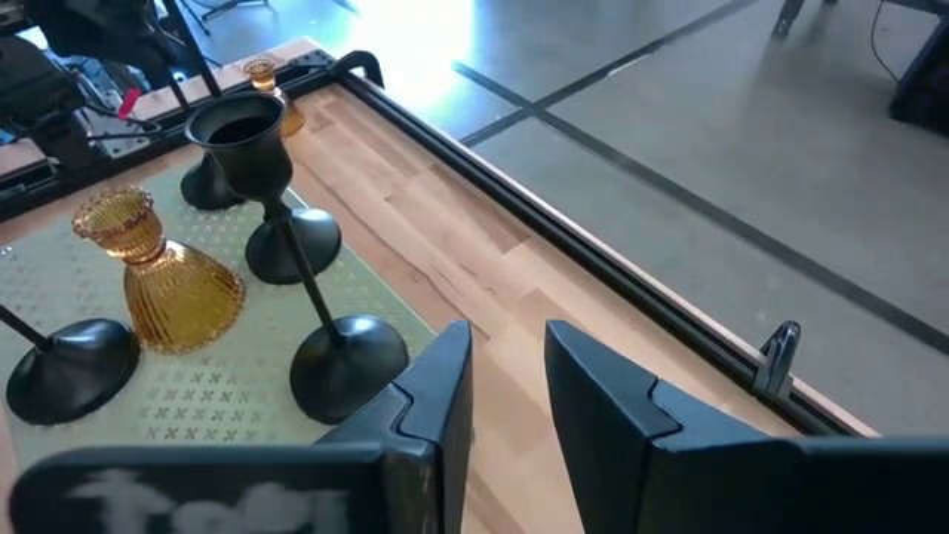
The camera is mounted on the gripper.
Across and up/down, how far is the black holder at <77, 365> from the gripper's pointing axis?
Left: 9.3 inches, down: 3.7 inches.
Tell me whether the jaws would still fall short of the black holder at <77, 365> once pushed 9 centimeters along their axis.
Yep.
